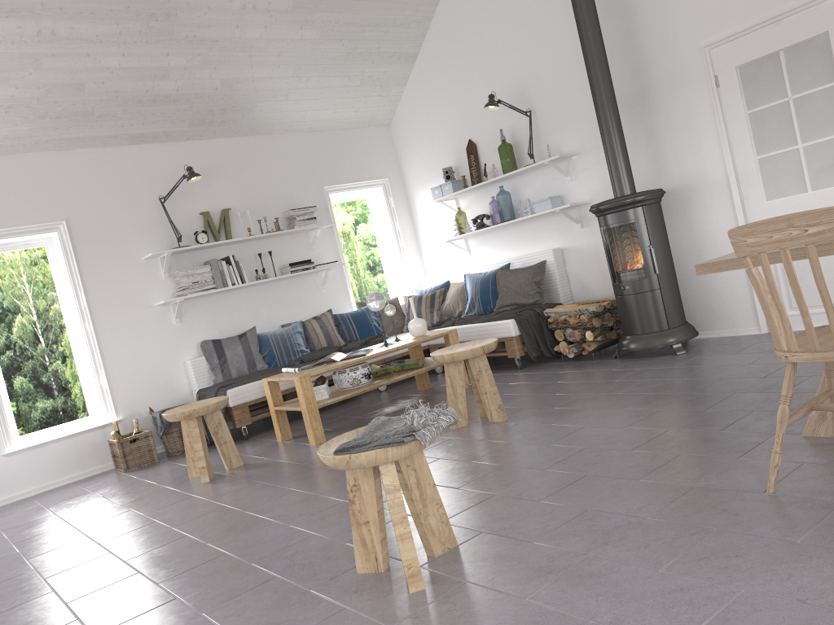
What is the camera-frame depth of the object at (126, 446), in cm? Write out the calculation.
Edge pixels: (108, 446), (149, 446)
Physical span across the view ≈ 31.9 cm
Apparent span = 149 − 108 = 41 px
Focal length ≈ 720 px
Distance from the camera = focal length × physical span / apparent span = 720 × 31.9 / 41 = 560.2 cm
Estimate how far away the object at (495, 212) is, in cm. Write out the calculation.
Edge pixels: (492, 196), (498, 224)
Physical span across the view ≈ 26.7 cm
Apparent span = √((498 − 492)² + (224 − 196)²) = 29 px
Distance from the camera = focal length × physical span / apparent span = 720 × 26.7 / 29 = 662.9 cm
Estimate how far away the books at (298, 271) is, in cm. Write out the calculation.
Edge pixels: (281, 272), (314, 268)
Physical span across the view ≈ 32.1 cm
Apparent span = √((314 − 281)² + (272 − 268)²) = 33 px
Distance from the camera = focal length × physical span / apparent span = 720 × 32.1 / 33 = 700.4 cm
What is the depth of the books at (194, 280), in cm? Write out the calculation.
Edge pixels: (174, 281), (213, 280)
Physical span across the view ≈ 34.7 cm
Apparent span = √((213 − 174)² + (281 − 280)²) = 39 px
Distance from the camera = focal length × physical span / apparent span = 720 × 34.7 / 39 = 640.6 cm
